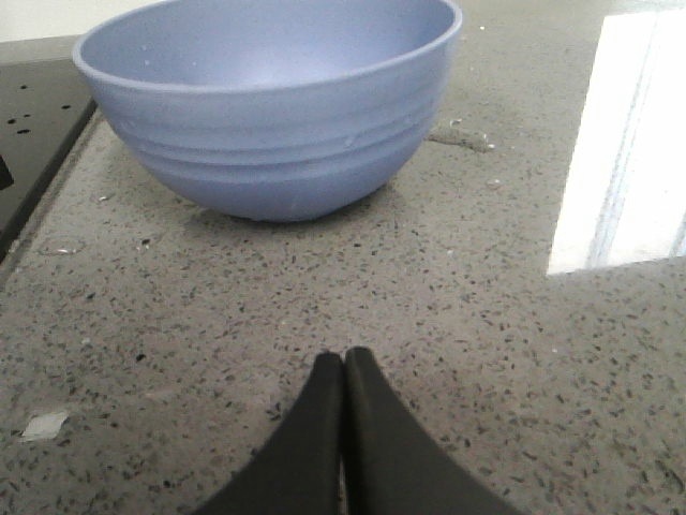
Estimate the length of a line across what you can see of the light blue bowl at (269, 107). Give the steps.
Actual size ≈ 11.9 cm
Opposite edges: (102, 111), (436, 111)
Apparent size = 436 - 102 = 334 px
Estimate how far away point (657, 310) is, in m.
0.17
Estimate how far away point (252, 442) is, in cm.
14.3
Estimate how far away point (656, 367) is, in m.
0.16
